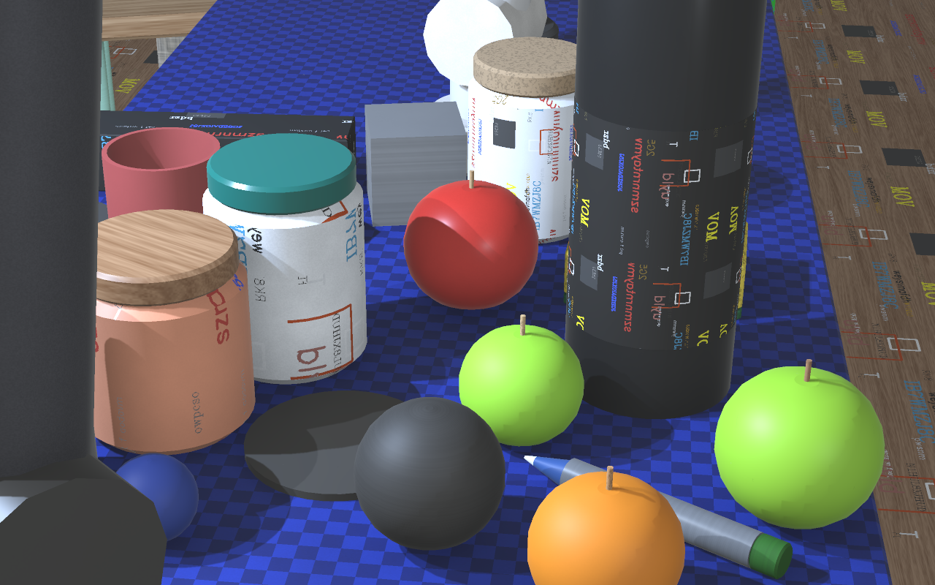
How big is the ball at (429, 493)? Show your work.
Actual size ≈ 6.5 cm
Edge pixels: (429, 397), (429, 549)
Apparent size = 549 − 397 = 152 px
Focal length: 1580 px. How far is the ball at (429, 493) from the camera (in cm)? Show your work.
Distance = focal length × actual size / apparent size = 1580 × 6.5 / 152 = 67.6 cm
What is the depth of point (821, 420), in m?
0.678
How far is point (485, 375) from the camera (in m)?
0.747
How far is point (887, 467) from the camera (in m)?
1.917
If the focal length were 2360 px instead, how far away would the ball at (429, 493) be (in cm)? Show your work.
Distance = focal length × actual size / apparent size = 2360 × 6.5 / 152 = 100.9 cm
